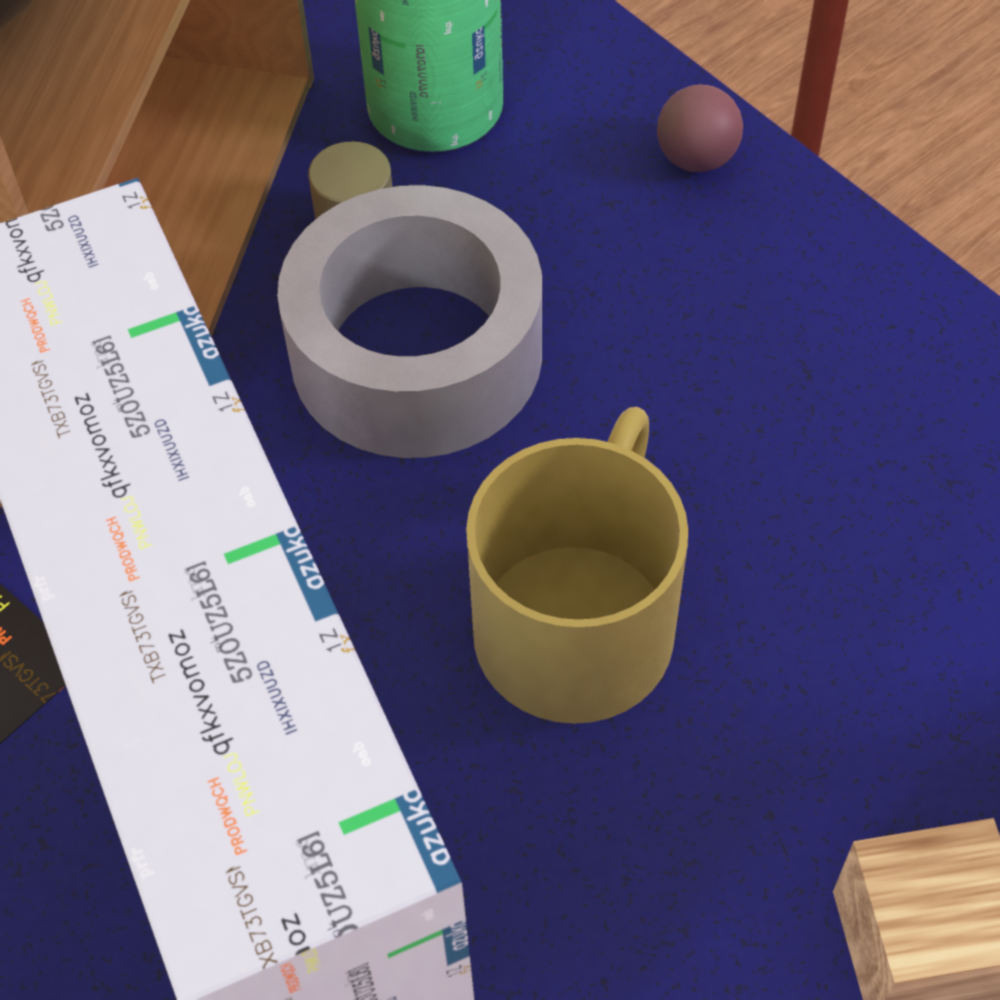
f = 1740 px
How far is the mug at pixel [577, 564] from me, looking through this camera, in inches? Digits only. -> 27.8
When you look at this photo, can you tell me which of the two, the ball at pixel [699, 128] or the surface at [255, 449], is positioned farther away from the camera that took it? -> ball at pixel [699, 128]
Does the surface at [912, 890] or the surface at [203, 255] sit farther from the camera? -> surface at [203, 255]
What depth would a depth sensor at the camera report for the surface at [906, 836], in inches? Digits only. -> 23.4
